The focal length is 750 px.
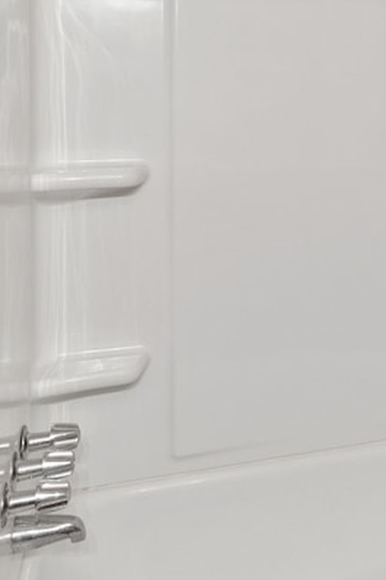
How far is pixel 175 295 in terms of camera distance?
175cm

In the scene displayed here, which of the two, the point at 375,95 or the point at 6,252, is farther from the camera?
the point at 375,95

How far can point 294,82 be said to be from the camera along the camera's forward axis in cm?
169

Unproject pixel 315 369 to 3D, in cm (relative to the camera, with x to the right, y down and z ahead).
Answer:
(30, 19, 185)

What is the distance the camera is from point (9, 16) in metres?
1.17

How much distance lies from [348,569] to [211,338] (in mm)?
626

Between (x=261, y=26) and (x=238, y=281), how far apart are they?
595mm

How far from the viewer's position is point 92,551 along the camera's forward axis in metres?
1.73

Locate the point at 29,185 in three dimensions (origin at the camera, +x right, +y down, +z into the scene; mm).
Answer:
(-313, -208, 1492)

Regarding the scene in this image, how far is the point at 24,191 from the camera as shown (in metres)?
1.40

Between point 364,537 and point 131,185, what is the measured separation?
1.00 metres

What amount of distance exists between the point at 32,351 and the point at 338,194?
0.76 m

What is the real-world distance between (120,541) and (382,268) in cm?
84

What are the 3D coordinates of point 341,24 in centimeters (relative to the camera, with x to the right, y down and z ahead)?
(35, -63, 167)

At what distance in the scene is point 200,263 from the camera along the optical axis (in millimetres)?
1739

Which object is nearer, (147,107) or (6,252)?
(6,252)

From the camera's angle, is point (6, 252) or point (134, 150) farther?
point (134, 150)

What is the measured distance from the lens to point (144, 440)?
181 centimetres

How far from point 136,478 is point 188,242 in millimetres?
538

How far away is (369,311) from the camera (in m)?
1.85

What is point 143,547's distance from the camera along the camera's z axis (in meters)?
1.79
